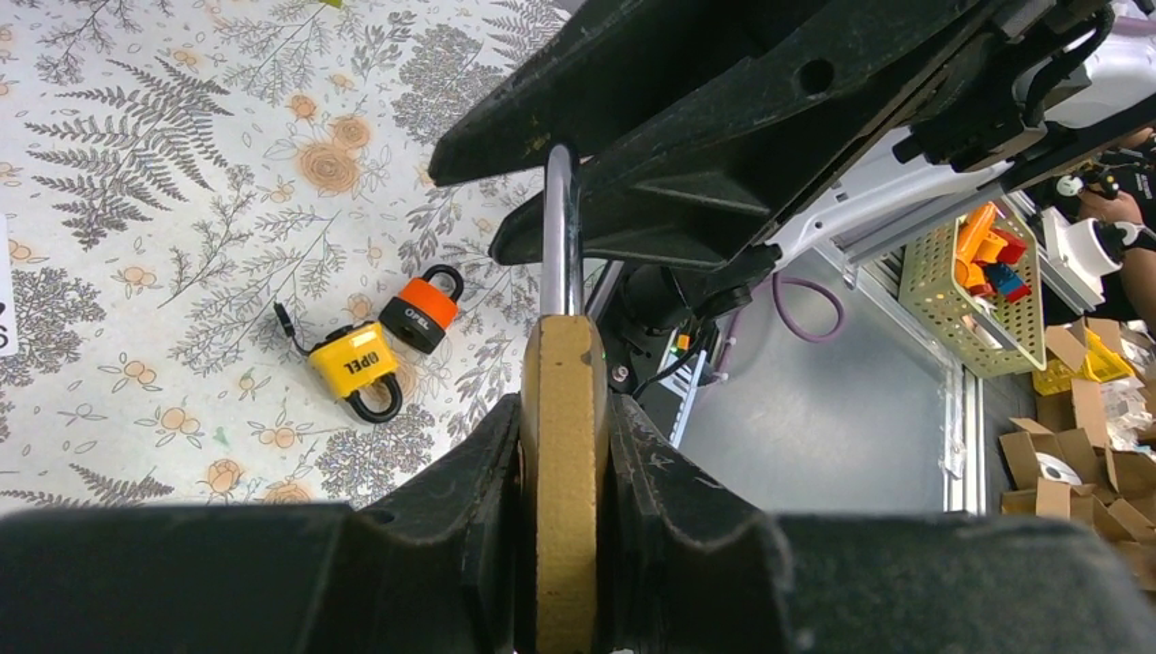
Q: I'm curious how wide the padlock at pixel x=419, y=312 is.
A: Approximately 41 mm.
